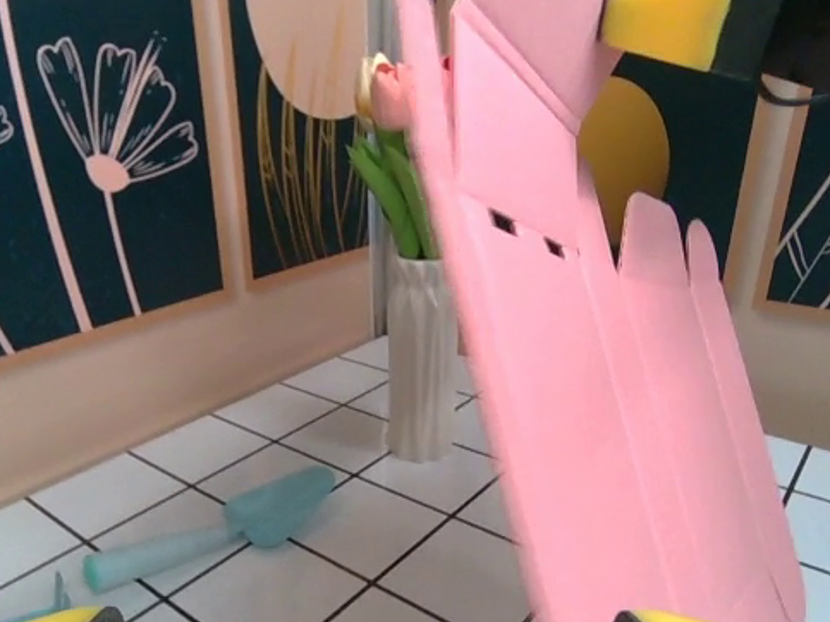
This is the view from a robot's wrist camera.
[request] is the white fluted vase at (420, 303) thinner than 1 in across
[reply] Nope
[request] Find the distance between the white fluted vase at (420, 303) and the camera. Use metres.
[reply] Estimated at 0.55 m.
